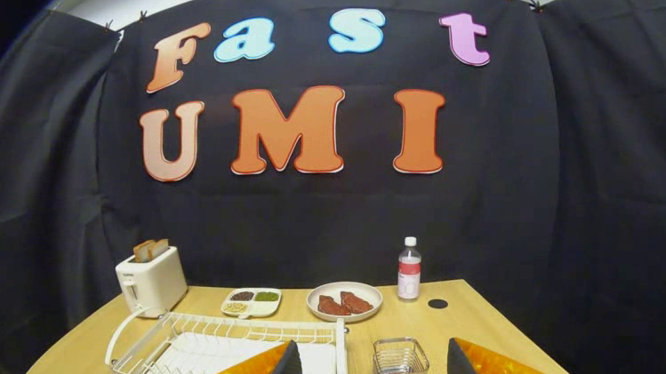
estimated depth of the surface at (441, 91):
820 millimetres
range to the surface at (477, 142):
822 millimetres
the surface at (480, 142) camera distance:
822 millimetres
viewer distance to the surface at (321, 152):
839 millimetres
Euclidean distance the surface at (480, 142) to the surface at (572, 234):
464 millimetres
the surface at (240, 119) camera range:
845 millimetres
camera depth of the surface at (374, 373):
365 millimetres
